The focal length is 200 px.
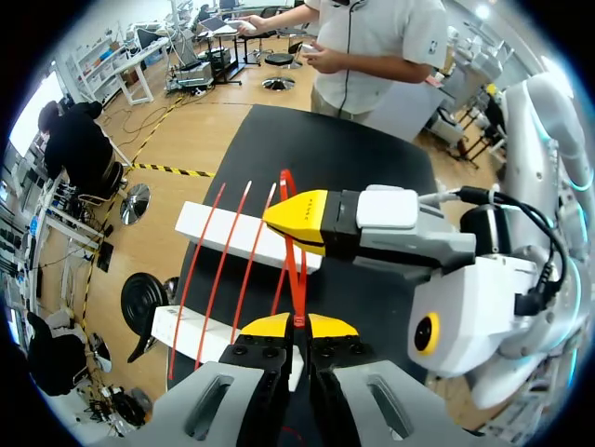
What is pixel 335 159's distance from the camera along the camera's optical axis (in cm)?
53.7

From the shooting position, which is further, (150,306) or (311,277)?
(150,306)

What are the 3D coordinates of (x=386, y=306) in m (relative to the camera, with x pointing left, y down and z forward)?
(-0.203, 0.185, 0.419)

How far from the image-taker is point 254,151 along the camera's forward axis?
0.520 m

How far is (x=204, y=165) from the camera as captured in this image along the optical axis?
4.504ft

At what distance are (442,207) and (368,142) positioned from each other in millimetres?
1473

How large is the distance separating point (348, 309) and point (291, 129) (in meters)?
0.532

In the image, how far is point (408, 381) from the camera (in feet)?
0.168

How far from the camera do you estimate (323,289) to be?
421 mm

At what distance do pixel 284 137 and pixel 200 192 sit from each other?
1.022 meters

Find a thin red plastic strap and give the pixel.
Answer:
(295, 274)

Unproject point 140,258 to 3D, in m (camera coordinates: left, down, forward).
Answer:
(1.186, 0.208, 1.083)

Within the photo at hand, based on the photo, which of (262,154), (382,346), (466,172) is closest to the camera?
(382,346)

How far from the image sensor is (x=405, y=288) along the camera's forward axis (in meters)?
0.438

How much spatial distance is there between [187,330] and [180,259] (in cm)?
106.8

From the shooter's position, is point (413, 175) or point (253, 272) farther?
point (413, 175)

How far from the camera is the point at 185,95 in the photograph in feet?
5.526

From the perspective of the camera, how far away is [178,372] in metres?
0.308
